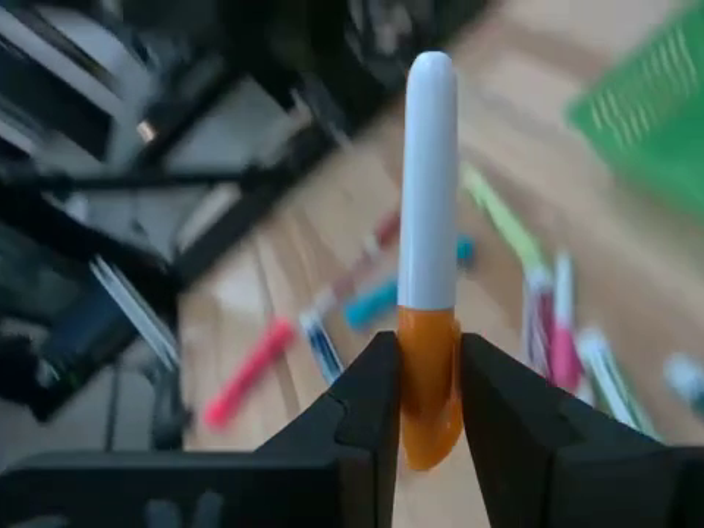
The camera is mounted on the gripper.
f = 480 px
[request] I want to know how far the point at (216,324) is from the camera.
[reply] 55.4 centimeters
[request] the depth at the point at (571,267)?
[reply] 30.1 centimeters
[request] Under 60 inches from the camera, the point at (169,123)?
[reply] yes
